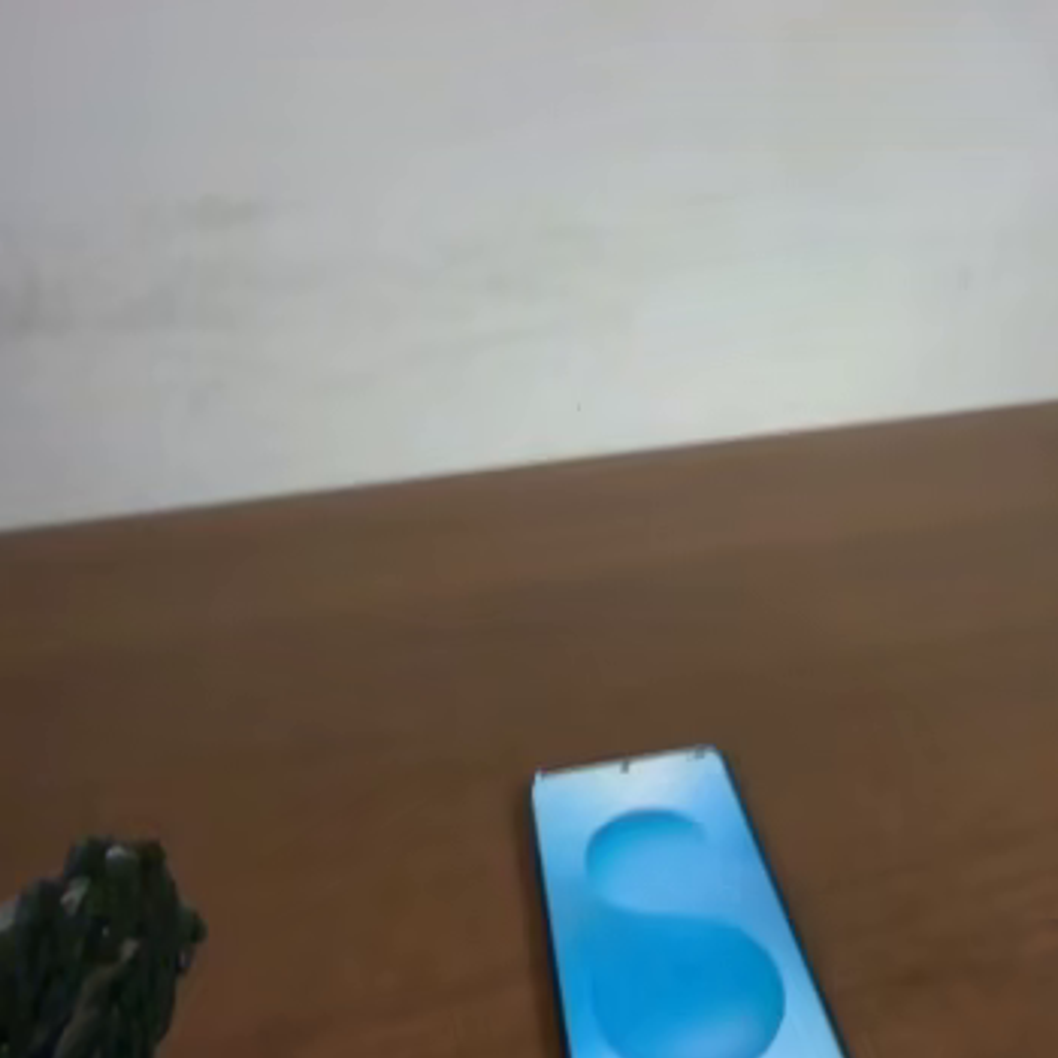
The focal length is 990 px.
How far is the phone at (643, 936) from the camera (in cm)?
30.6
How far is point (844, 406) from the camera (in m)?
0.676
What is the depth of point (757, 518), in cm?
56.5
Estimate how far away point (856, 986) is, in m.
0.290
